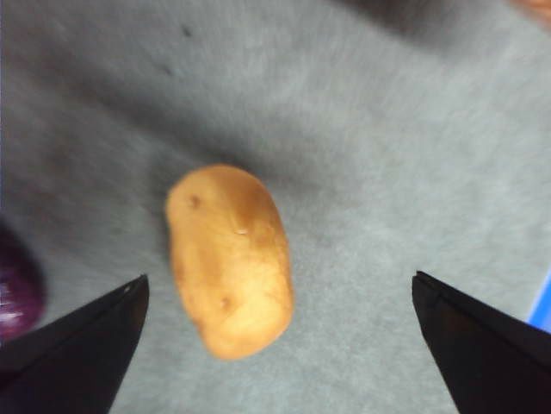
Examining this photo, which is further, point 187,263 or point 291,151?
point 291,151

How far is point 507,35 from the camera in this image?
0.742 feet

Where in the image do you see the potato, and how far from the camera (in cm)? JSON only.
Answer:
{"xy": [231, 258], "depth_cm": 17.4}

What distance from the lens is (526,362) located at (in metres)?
0.08

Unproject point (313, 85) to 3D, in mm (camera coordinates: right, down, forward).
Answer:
(18, -69, 223)

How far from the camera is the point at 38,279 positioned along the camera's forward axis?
8.55 inches

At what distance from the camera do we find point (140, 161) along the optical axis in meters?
0.22

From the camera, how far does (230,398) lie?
0.745 ft

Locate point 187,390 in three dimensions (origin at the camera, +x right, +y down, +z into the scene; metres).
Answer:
(-0.054, 0.105, 0.226)

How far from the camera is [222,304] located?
17.5cm

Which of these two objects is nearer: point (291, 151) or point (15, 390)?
point (15, 390)

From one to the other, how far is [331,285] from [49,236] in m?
0.16

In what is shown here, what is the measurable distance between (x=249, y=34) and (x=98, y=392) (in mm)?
190

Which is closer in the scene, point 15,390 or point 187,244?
point 15,390

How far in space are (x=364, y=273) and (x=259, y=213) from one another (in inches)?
3.21

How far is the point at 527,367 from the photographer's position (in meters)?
0.08

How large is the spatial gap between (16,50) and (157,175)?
10.4 centimetres

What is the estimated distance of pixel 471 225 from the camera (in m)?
0.23
